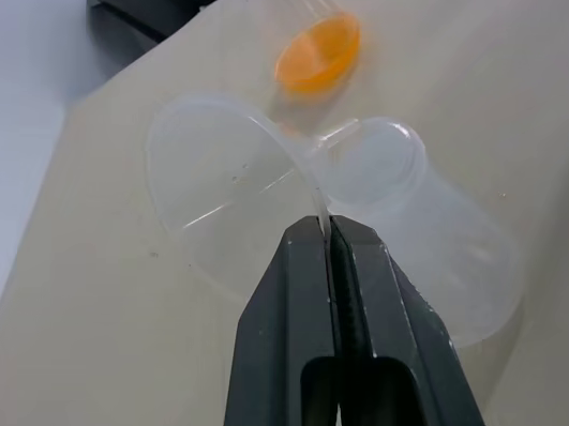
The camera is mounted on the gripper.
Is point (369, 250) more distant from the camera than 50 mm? Yes.
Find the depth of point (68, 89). Close to 855 mm.
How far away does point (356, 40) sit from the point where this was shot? That's 388 mm.
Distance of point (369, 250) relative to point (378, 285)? Roughly 8 mm in a straight line.
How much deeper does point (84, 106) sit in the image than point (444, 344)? 783 mm, approximately.
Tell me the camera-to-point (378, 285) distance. I'd estimate 67 mm.
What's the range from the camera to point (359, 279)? Depth: 67 mm.
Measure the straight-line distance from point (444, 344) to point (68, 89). I get 958 mm.
